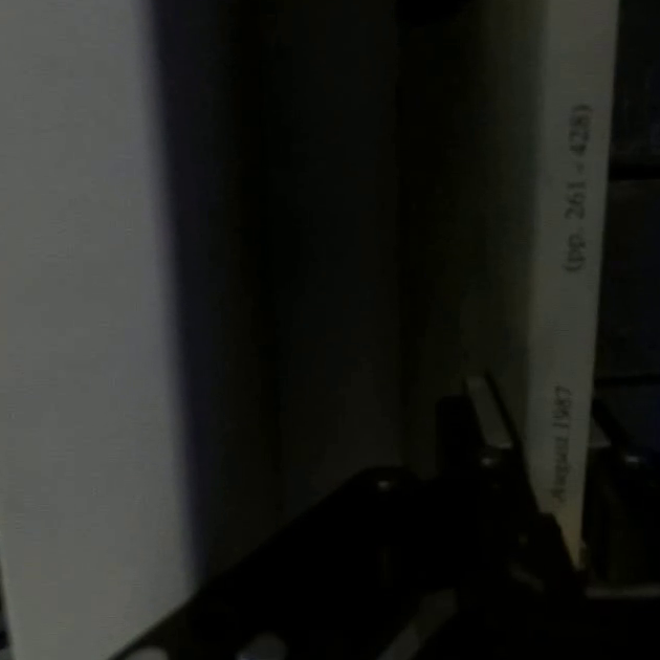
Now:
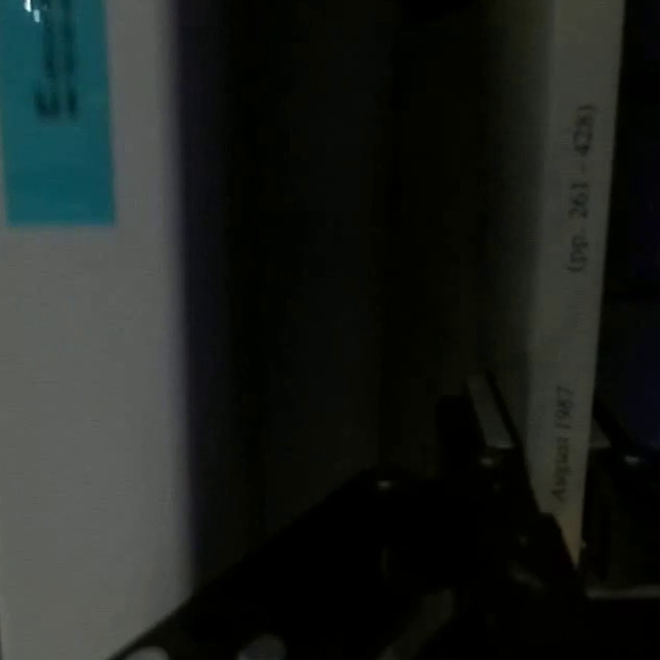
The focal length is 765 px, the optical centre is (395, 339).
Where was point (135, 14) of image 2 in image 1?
moved
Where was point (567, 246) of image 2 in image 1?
moved
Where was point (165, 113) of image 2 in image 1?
moved
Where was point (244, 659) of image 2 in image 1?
on the gripper
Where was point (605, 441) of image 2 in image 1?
on the gripper
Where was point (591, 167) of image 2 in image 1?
moved
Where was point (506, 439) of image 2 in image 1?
on the gripper
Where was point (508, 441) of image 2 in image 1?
on the gripper
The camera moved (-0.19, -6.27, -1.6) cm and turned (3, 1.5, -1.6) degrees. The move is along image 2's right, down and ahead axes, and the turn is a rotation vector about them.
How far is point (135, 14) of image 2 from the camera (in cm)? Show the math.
Same point in image 1: it moved, so can't triangulate
Depth by eye ~ 8.3 cm
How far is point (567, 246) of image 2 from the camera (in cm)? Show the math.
Same point in image 1: it moved, so can't triangulate
Depth by eye ~ 12.0 cm
